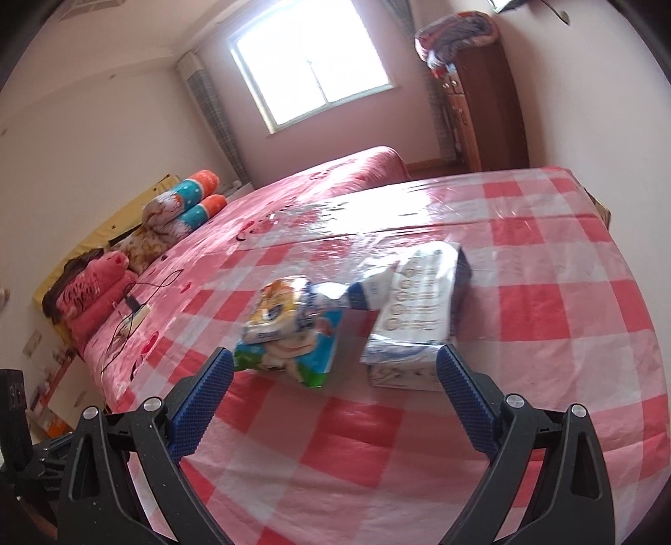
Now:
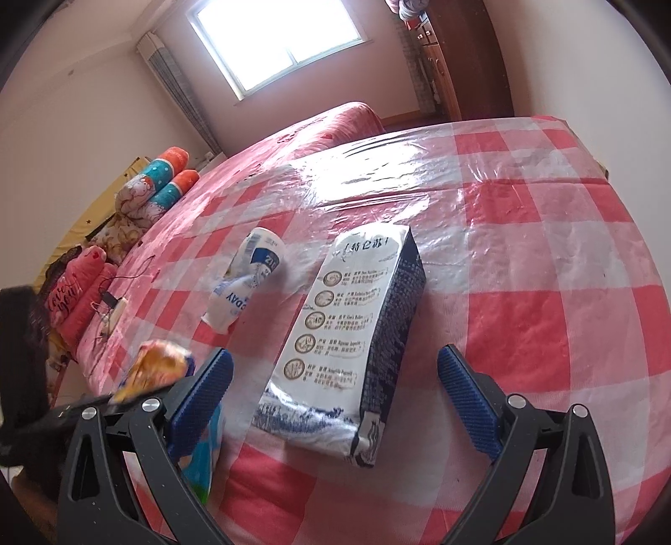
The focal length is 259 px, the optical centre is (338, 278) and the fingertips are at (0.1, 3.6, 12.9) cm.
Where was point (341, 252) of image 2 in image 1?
[412, 257]
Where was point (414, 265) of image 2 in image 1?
[465, 268]
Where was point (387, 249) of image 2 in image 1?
[445, 255]
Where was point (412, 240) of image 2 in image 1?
[463, 252]
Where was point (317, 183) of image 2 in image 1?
[373, 215]
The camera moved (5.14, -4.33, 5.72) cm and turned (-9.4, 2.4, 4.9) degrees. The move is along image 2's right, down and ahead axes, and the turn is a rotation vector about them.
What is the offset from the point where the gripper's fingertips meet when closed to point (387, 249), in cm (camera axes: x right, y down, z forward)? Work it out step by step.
Match in image 1: (445, 255)
Lens distortion: small
With the camera's turn undone = (445, 255) rotated by (9.4, -2.4, -4.9) degrees = (431, 203)
Disparity in y = 203 − 249 = -46 px
Pixels from centre = 203 − 278 = -75 px
Depth = (focal length × move down − pixels from centre × move ahead) ÷ disparity = (259 × (-4.33) − (-75) × 5.72) ÷ (-46) = (-1121.47 − (-429)) ÷ (-46) = -692.47 ÷ (-46) = 15.1 cm
Right of the camera = (x − centre x) × depth ÷ focal length = (387 − 338) × 15.1 ÷ 259 = 2.9 cm
Down from the camera = (y − centre y) × depth ÷ focal length = (249 − 278) × 15.1 ÷ 259 = -1.7 cm
From the fingertips = (right, down, depth) − fingertips = (2.9, -1.7, 15.1) − (0.1, 3.6, 12.9) = (2.8, -5.3, 2.2) cm
Between the fingers? no
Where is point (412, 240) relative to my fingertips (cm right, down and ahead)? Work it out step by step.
Match in image 1: (463, 252)
Lens distortion: too large to triangulate
Depth ≈ 14.4 cm
Right of the camera ≈ 4.3 cm
Down from the camera ≈ -2.2 cm
From the fingertips = (right, down, depth) − fingertips = (4.3, -2.2, 14.4) − (0.1, 3.6, 12.9) = (4.2, -5.8, 1.5) cm
Between the fingers? no
